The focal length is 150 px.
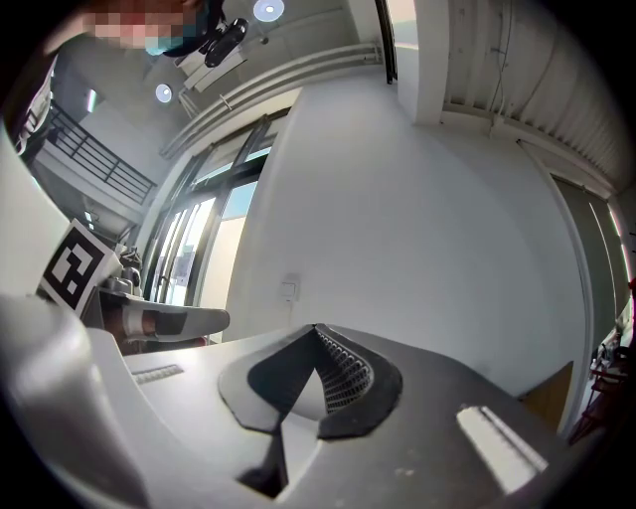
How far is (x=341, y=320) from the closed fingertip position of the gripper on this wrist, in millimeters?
504

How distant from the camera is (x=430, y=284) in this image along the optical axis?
0.491m

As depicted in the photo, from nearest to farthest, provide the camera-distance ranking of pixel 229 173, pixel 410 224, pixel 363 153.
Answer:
pixel 410 224
pixel 363 153
pixel 229 173

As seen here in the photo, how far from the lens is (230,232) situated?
1391 mm

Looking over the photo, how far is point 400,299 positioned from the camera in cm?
51.0

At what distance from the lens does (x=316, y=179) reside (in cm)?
83.5

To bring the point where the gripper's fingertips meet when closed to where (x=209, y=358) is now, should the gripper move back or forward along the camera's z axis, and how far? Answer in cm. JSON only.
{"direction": "back", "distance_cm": 5.4}

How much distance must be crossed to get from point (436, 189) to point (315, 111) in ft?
4.644

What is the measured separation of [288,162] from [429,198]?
919 mm

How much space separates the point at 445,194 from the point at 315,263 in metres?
0.729

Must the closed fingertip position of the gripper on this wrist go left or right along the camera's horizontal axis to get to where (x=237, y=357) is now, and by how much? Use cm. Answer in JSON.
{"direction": "left", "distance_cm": 3.2}

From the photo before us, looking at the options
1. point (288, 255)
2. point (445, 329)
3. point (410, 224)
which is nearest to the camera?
point (445, 329)

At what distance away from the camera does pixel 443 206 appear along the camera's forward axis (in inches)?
22.34

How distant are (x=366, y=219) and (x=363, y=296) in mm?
345

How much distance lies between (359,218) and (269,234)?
0.479 metres

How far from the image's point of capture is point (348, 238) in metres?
0.660

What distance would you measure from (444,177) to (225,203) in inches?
81.67

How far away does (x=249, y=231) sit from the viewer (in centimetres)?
84.5

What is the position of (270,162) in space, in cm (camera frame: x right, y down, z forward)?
(-36.5, -68.8, 103.4)

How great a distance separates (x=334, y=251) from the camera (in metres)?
0.660

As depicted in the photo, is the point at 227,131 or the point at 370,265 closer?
the point at 370,265

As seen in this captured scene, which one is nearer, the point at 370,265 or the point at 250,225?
the point at 370,265

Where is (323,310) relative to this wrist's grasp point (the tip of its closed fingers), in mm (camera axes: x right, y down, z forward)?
(29, 189, 480)

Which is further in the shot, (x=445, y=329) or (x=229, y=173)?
(x=229, y=173)

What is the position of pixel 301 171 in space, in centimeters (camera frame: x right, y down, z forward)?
(-10.6, -51.5, 89.8)

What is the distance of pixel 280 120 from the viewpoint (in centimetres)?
219.5

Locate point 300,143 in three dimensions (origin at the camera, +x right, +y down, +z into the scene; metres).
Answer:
(-0.137, -0.849, 1.030)
